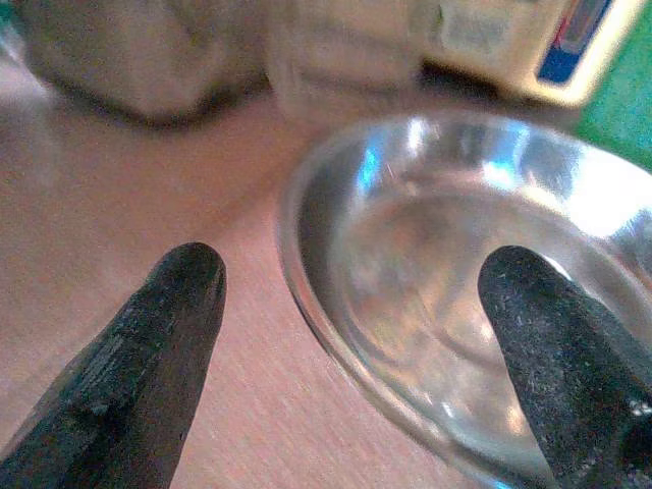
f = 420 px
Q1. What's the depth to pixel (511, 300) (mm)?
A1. Roughly 87 mm.

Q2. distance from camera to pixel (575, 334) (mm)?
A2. I'd estimate 70 mm.

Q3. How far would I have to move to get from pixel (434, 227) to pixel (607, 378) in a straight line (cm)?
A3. It's about 11.1 cm.

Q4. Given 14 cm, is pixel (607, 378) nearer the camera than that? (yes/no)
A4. Yes

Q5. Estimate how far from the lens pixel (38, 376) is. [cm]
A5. It's about 12.1 cm away.

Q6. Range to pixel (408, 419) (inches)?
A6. About 4.4 in.

